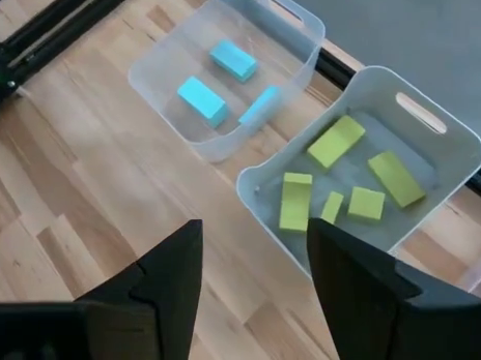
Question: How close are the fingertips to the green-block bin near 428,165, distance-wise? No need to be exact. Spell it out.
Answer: three hundred thirty-one millimetres

